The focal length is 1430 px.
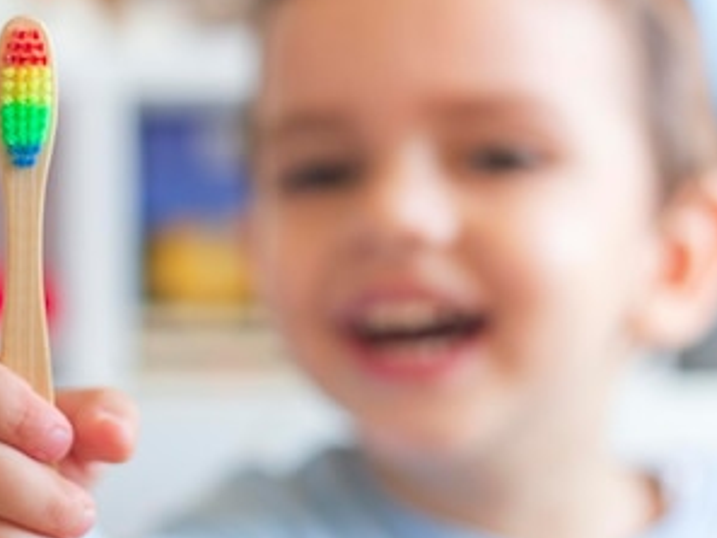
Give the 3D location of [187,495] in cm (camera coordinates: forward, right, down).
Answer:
(66, -8, 10)

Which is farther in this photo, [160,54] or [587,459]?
[160,54]

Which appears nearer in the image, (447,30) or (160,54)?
(447,30)

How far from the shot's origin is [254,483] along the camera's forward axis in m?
0.57

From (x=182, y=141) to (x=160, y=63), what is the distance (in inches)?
3.7

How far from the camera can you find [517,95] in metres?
0.50

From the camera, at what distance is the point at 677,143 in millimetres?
586

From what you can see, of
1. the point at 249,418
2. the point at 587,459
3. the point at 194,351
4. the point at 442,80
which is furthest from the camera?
the point at 194,351

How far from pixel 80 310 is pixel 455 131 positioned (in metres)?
0.43

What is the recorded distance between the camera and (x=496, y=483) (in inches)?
21.7

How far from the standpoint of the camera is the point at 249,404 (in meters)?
0.78

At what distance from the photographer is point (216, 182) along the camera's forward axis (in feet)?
3.19

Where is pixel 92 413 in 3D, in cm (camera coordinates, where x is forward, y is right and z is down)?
(27, -5, 3)

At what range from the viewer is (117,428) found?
28 cm

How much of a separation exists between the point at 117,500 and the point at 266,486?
0.11 m

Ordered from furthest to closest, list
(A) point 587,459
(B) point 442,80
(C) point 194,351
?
(C) point 194,351, (A) point 587,459, (B) point 442,80

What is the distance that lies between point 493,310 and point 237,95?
1.46 ft

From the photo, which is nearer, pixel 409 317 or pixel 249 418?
pixel 409 317

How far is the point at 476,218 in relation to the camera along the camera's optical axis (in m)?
0.49

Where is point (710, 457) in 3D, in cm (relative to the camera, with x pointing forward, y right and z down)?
(72, 17, 9)

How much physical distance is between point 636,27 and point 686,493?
193 millimetres

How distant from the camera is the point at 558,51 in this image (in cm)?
51

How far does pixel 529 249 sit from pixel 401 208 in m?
0.05
